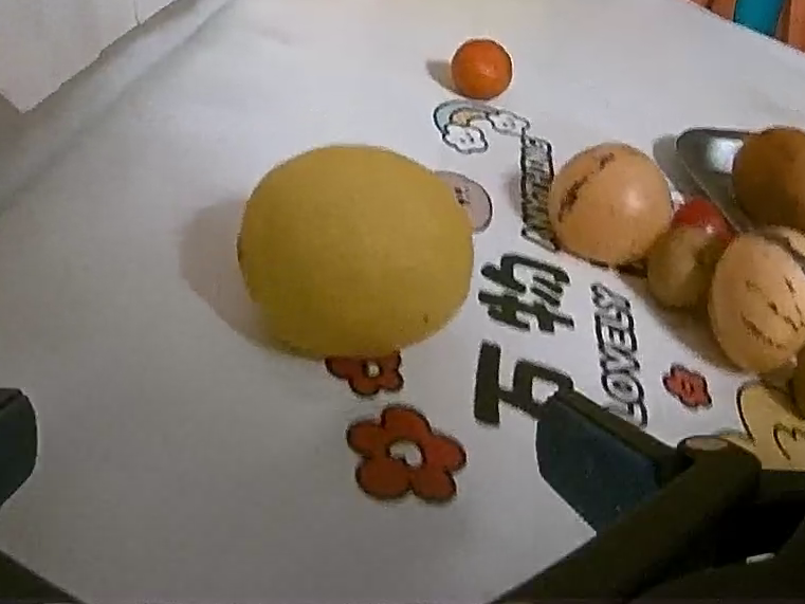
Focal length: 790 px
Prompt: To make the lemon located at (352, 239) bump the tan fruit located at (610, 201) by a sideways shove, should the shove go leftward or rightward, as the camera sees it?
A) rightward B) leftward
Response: A)

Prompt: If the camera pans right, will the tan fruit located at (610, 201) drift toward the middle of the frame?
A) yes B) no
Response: A)

